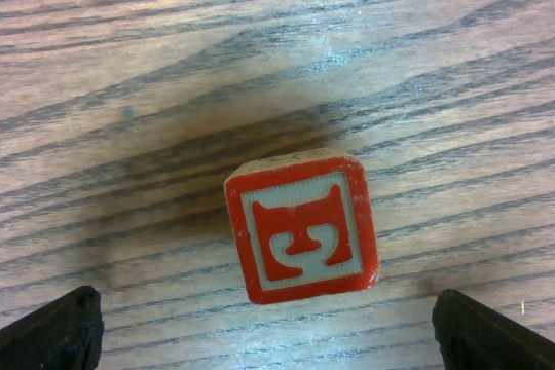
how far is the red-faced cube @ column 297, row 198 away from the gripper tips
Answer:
Something like 4.0 centimetres.
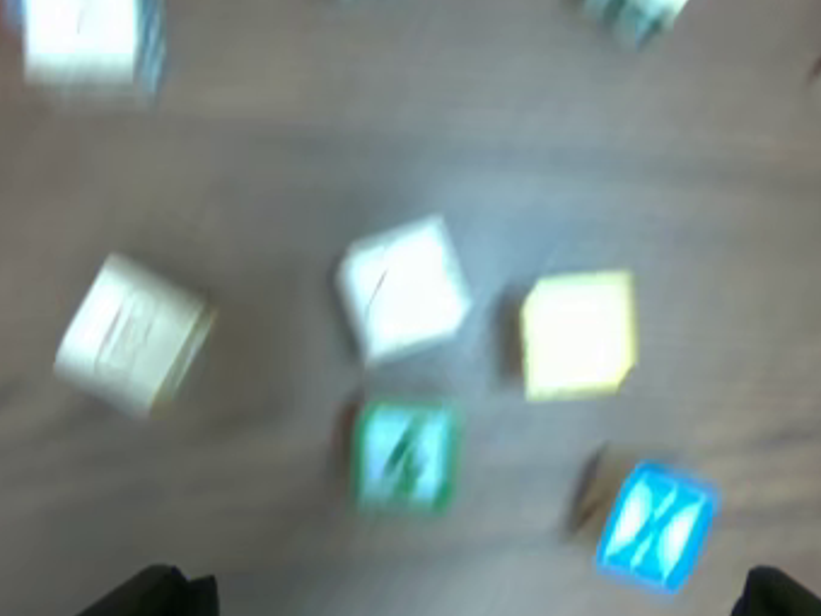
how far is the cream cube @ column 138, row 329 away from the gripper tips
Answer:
Something like 15.9 centimetres.
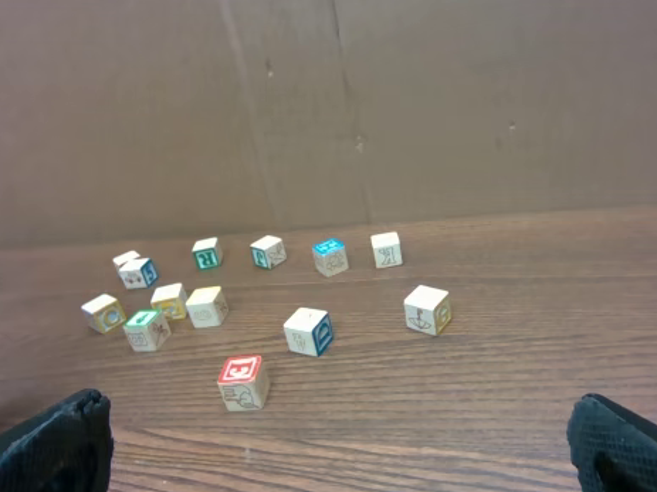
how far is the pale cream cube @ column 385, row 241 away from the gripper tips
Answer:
Something like 42.7 centimetres.
